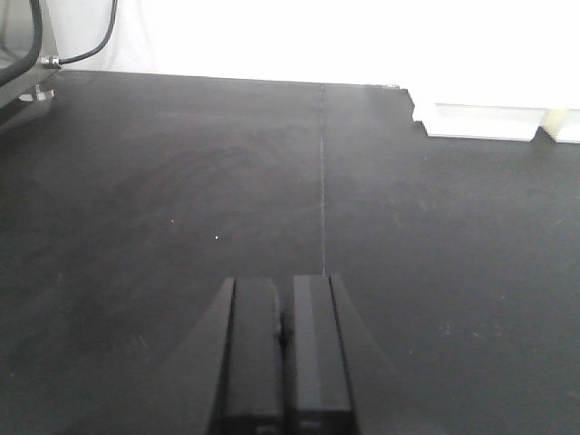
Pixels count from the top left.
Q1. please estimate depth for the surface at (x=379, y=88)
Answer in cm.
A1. 73.4 cm

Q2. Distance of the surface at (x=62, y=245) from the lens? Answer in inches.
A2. 14.7 in

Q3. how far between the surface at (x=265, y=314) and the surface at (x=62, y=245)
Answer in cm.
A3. 33.1 cm

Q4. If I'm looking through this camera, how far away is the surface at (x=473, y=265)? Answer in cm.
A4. 36.5 cm

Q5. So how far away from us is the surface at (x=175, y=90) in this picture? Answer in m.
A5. 0.706 m

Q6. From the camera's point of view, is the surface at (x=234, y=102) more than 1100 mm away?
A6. No

